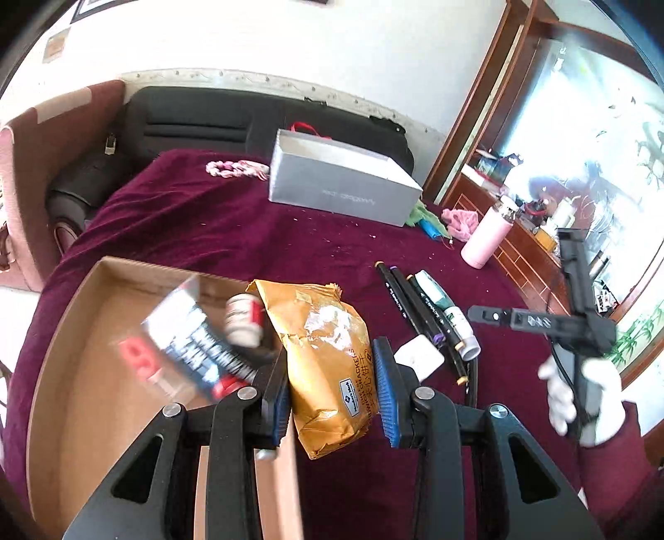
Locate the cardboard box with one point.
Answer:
(74,332)

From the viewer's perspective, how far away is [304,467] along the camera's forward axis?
163 millimetres

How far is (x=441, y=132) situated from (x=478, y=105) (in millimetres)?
424

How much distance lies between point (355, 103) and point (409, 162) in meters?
0.532

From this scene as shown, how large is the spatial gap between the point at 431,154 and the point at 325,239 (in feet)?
5.869

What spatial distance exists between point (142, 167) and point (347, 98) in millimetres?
1279

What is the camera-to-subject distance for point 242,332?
0.649 ft

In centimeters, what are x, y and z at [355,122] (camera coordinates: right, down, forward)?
(13.5, -93.9, 130.0)

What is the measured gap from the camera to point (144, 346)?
166 mm

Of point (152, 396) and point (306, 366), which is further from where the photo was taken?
point (152, 396)

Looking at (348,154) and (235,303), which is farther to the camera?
(348,154)

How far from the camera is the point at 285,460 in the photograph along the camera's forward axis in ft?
0.477

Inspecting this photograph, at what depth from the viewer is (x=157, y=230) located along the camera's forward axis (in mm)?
275

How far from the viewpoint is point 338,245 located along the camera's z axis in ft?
1.314

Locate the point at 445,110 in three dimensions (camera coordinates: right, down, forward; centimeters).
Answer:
(83.9, -127.2, 145.6)

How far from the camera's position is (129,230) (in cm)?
24.3

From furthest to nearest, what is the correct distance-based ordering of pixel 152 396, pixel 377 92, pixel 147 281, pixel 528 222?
pixel 377 92, pixel 528 222, pixel 147 281, pixel 152 396

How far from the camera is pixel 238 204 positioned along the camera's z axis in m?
0.386
